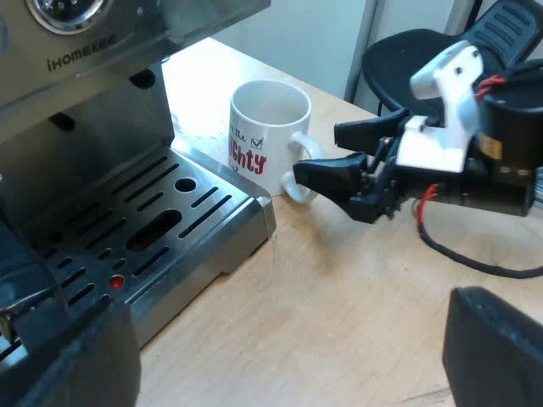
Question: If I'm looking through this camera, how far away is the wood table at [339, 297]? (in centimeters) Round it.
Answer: 46cm

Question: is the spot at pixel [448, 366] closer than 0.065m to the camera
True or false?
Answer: false

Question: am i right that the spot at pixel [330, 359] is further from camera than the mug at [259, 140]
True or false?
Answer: false

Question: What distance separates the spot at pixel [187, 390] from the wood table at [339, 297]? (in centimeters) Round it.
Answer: 16cm

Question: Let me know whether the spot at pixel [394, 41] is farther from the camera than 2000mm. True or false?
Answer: false

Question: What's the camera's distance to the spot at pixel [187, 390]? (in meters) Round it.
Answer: 0.39m

